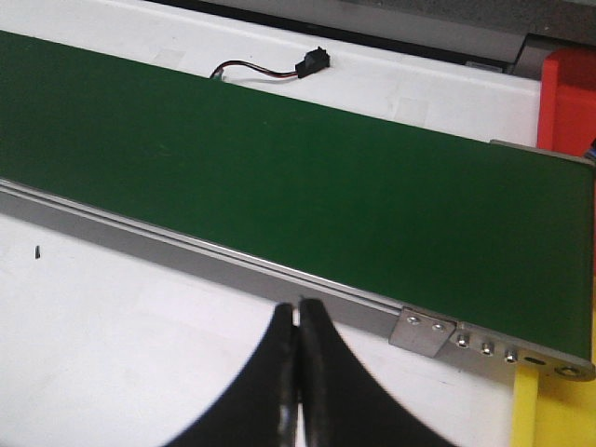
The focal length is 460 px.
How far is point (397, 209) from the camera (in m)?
0.325
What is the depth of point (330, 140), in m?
0.361
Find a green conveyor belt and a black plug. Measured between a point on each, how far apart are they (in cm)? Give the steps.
Green conveyor belt: pixel (468, 230), depth ≈ 31.5 cm
Black plug: pixel (315, 60), depth ≈ 49.8 cm
Offset in the image plane ≈ 20.1 cm
Depth offset = 49.8 − 31.5 = 18.3 cm
Distance = √(offset in the image plane² + depth offset²) = √(20.1² + 18.3²) = 27.2 cm
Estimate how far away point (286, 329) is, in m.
0.096
